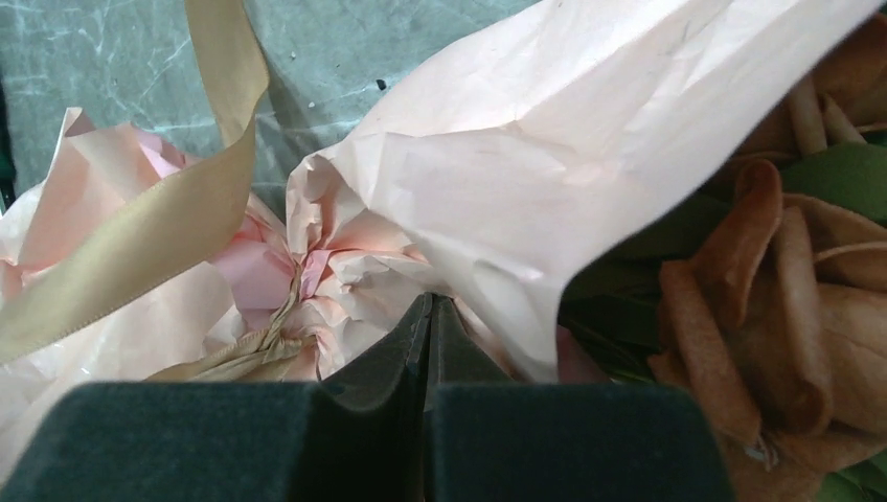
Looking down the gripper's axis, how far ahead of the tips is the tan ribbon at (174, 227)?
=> approximately 1.0 centimeters
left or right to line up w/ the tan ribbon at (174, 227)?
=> left
